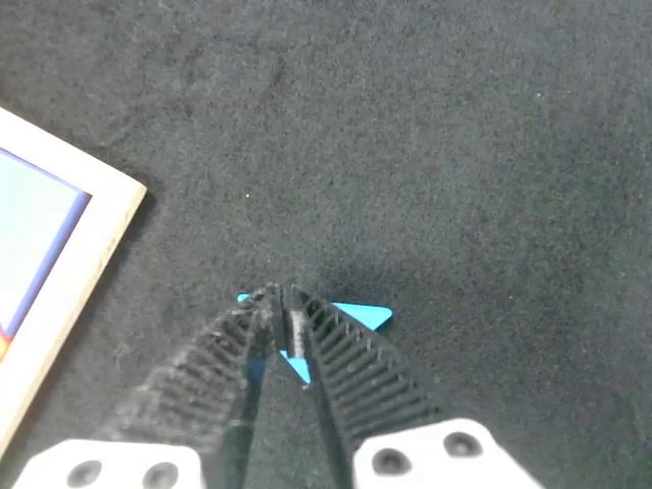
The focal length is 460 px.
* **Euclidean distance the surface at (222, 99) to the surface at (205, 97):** 0.5 cm
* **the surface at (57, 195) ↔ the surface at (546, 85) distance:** 16.1 cm
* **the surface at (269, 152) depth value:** 14.9 cm
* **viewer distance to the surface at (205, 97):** 14.7 cm
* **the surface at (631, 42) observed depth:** 15.8 cm
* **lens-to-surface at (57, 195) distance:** 14.1 cm
